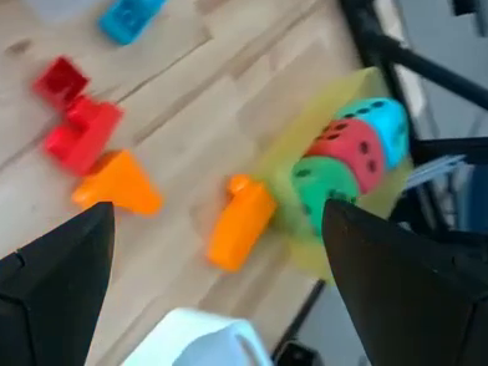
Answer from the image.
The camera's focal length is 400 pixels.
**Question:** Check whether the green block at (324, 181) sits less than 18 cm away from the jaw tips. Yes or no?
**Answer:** No.

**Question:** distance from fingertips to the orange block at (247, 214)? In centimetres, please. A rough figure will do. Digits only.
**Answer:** 33

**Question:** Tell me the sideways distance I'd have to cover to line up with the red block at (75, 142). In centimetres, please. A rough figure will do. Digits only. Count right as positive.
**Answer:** -10

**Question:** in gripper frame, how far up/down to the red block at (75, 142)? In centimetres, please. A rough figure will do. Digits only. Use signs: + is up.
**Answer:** -5

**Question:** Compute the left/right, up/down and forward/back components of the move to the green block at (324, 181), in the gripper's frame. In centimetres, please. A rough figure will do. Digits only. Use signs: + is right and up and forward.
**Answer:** (14, -14, 31)

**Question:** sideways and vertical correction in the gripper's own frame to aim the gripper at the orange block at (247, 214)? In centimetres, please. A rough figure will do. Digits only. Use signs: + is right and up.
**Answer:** (6, -16)

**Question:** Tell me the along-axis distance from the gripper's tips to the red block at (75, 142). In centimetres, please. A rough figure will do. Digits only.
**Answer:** 21

